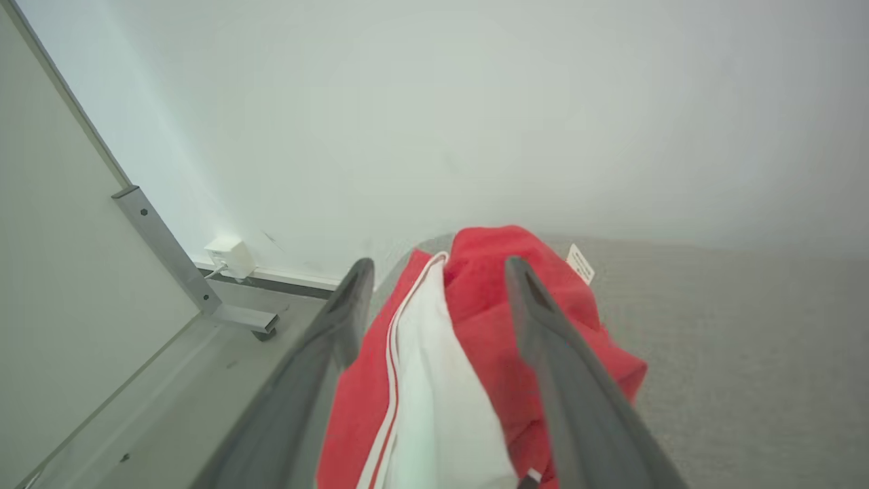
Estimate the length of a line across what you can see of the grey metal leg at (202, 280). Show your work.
Physical span ≈ 39.6 cm
Opposite edges: (112, 196), (266, 339)
Span in pixels = sqrt((266 - 112)^2 + (339 - 196)^2) = 210 px
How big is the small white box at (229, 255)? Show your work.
Physical span ≈ 11.3 cm
Opposite edges: (219, 237), (243, 278)
Span in pixels = sqrt((243 - 219)^2 + (278 - 237)^2) = 48 px
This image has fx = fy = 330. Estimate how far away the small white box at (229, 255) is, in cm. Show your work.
Depth = focal length * physical span / span in pixels = 330 * 11.3 / 48 = 77.7 cm
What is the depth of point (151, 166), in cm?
68.7
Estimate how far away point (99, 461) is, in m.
0.567
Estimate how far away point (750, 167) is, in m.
0.366
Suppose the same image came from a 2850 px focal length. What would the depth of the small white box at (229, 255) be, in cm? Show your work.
Depth = focal length * physical span / span in pixels = 2850 * 11.3 / 48 = 670.9 cm
